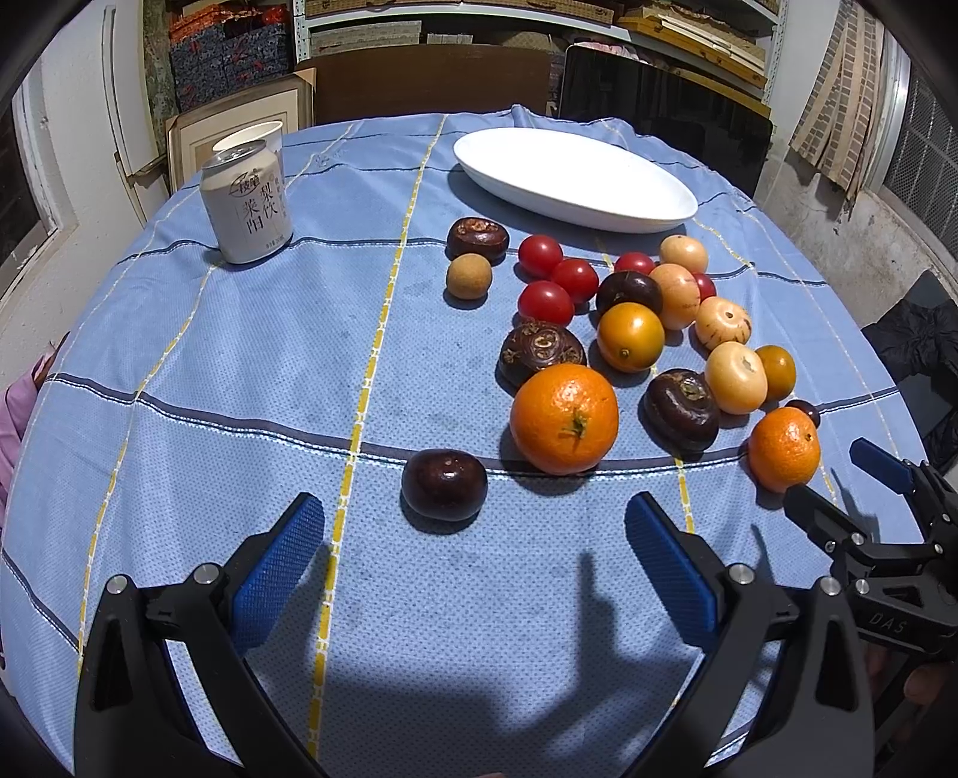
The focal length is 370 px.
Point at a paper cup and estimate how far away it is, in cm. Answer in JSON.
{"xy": [251, 134], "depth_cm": 24.2}
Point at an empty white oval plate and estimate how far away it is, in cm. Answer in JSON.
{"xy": [575, 179], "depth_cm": 35.0}
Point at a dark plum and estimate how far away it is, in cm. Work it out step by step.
Location: (445, 483)
Edge pixels: (402, 476), (486, 493)
Size in the image = √((486 − 402)² + (493 − 476)²) = 86 px
Physical size ≈ 3.2 cm
Distance from the camera = focal length × physical size / size in the image = 370 × 3.2 / 86 = 13.8 cm
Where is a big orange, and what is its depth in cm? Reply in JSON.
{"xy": [563, 419], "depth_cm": 13.3}
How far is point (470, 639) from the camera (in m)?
0.117
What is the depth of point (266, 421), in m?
0.165
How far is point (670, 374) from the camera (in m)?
0.177
